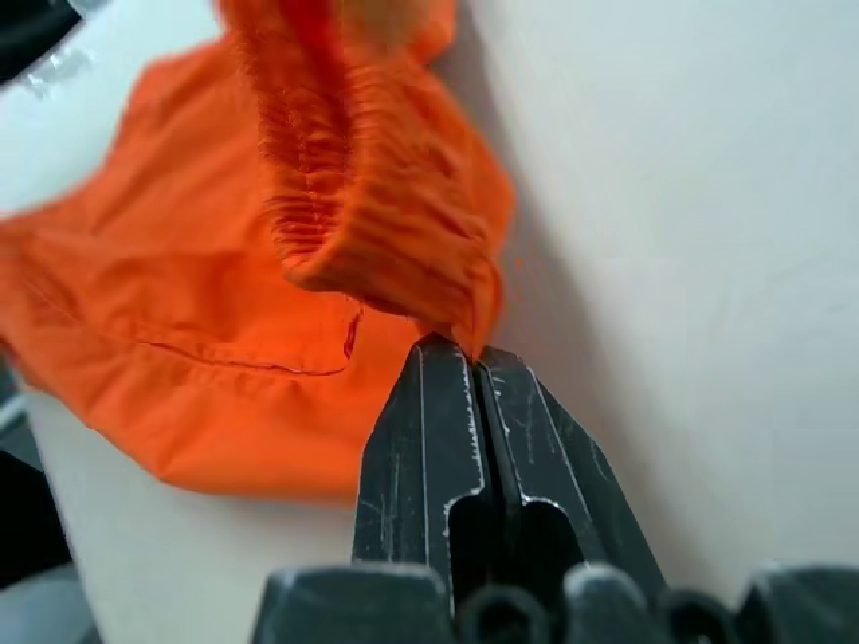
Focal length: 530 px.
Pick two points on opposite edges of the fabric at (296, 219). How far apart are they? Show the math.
Actual size ~ 17.9 cm
Endpoints: (111, 440), (448, 38)
Size in pixels = sqrt((448 - 111)**2 + (440 - 38)**2) = 525 px
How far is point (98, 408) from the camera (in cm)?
16.8
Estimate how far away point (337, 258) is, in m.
0.08
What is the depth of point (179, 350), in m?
0.17
